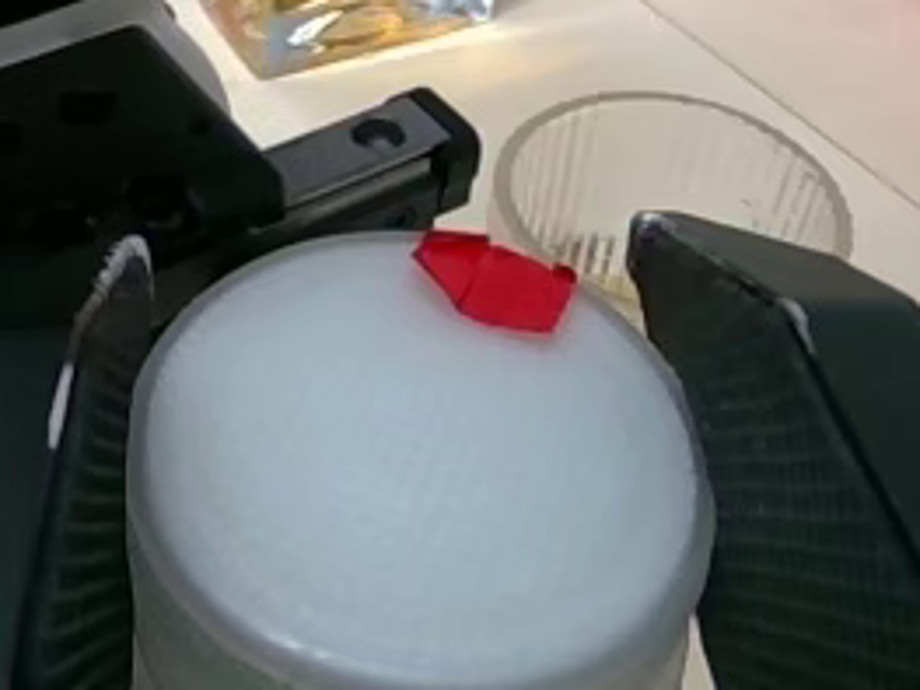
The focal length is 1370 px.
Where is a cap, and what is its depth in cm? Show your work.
Pixel: (421, 527)
Opposite edges: (131, 507), (687, 630)
Size in pixels = sqrt((687 - 131)**2 + (630 - 507)**2) = 569 px
Physical size ~ 3.3 cm
Distance from the camera = focal length * physical size / size in pixels = 1370 * 3.3 / 569 = 7.9 cm
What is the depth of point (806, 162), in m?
0.281
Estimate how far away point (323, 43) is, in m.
0.454
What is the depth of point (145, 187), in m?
0.138
